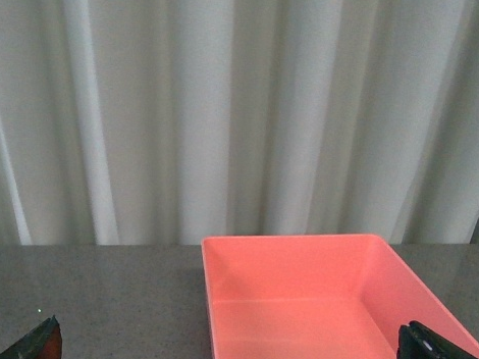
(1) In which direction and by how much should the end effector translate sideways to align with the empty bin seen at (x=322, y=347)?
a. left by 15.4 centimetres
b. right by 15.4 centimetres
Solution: b.
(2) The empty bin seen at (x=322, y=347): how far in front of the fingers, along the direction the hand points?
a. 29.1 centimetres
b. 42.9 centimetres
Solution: a.
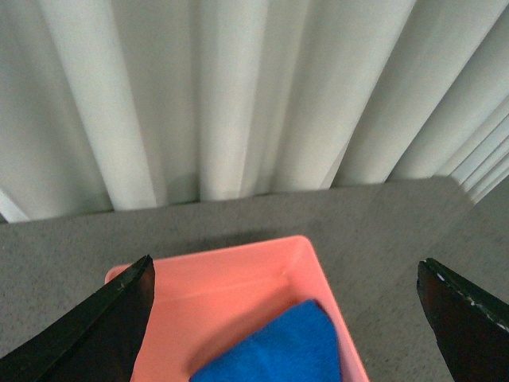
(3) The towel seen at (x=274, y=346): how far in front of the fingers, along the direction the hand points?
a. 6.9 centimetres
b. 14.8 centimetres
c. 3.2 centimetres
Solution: b.
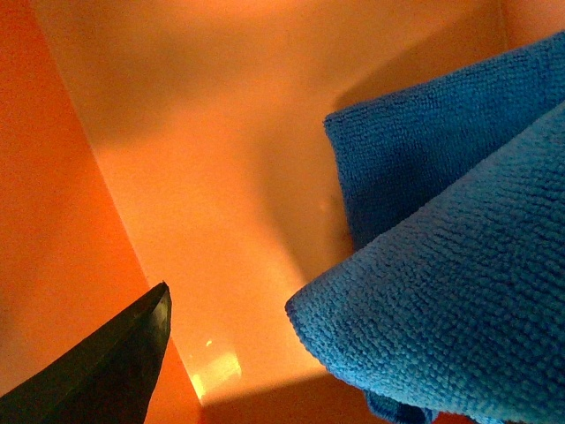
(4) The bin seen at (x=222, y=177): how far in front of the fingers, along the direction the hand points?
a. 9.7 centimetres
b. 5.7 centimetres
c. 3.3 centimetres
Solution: a.
